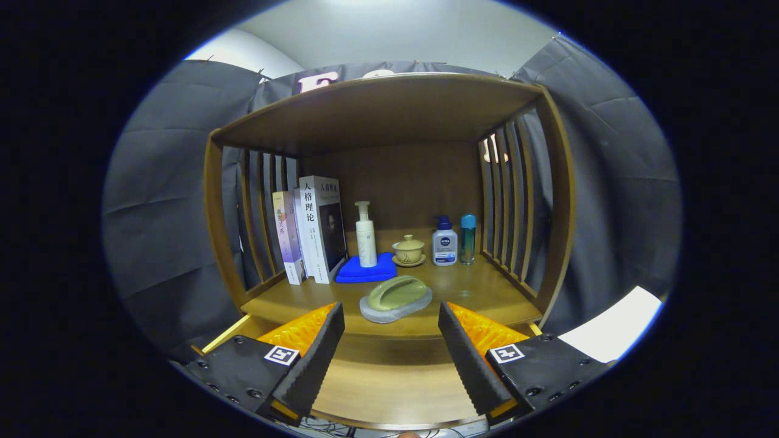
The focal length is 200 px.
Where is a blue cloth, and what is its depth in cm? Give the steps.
Location: (353, 274)
Edges: (339, 272), (395, 265)
Size in the image = sqrt((395 - 339)^2 + (272 - 265)^2) = 56 px
True size ≈ 12.8 cm
Distance = focal length * true size / size in the image = 200 * 12.8 / 56 = 45.7 cm
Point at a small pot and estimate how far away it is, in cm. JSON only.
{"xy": [406, 248], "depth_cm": 47.2}
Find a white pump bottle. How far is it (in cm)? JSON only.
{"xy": [366, 239], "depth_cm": 46.7}
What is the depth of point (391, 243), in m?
0.572
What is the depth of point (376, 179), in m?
0.541
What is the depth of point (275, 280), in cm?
39.5
